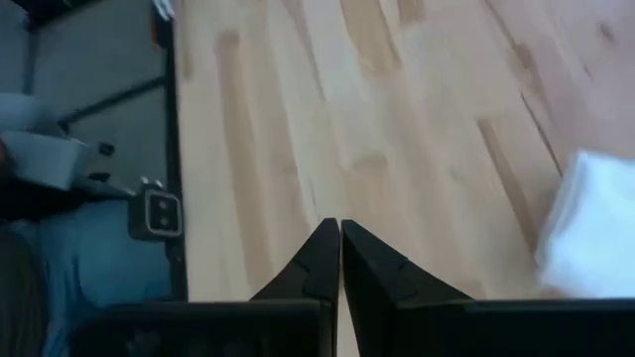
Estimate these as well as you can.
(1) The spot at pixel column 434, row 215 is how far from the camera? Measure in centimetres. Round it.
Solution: 28cm
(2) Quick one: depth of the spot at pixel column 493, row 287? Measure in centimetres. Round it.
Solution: 25cm
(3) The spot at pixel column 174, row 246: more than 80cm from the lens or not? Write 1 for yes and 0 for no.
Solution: 0
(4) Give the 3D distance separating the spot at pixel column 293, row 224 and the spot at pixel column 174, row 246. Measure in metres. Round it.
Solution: 0.14m
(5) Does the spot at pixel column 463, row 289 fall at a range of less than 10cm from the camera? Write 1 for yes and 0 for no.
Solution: 0
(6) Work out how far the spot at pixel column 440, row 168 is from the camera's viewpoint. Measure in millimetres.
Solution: 293mm
